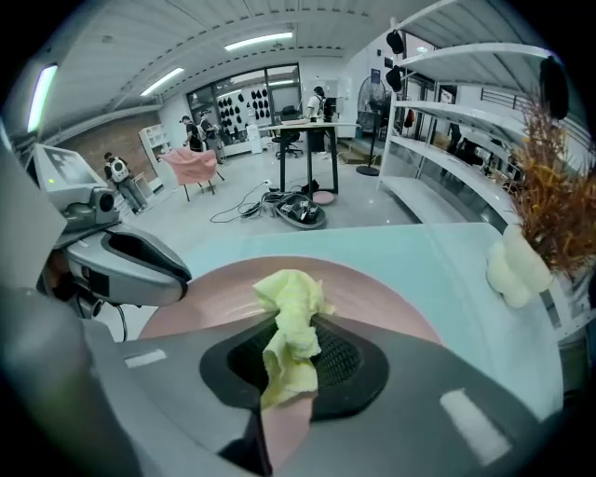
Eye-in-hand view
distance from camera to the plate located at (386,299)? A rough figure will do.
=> Roughly 0.1 metres
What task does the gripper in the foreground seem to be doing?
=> It seems to be wiping a pink plate with a yellow-green cloth.
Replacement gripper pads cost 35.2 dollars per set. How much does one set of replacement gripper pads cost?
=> 35.2 dollars
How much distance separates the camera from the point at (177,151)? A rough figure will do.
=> Roughly 1.7 metres
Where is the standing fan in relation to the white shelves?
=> Next to them, on the left
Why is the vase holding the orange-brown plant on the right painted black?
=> The vase isn't black; it is white.
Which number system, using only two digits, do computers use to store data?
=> Binary
